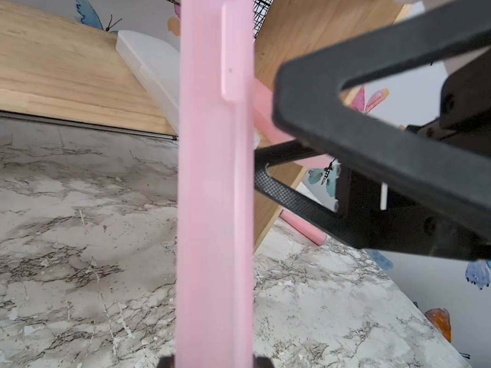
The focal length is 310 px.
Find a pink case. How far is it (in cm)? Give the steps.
Pixel: (213, 283)
Edge pixels: (178, 189), (253, 190)
Apparent size = sqrt((253 - 178)^2 + (190 - 189)^2) = 75 px
Physical size ≈ 1.9 cm
Distance = focal length * physical size / apparent size = 310 * 1.9 / 75 = 7.9 cm
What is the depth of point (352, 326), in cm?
50.0
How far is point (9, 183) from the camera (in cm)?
43.4
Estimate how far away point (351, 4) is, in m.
0.36
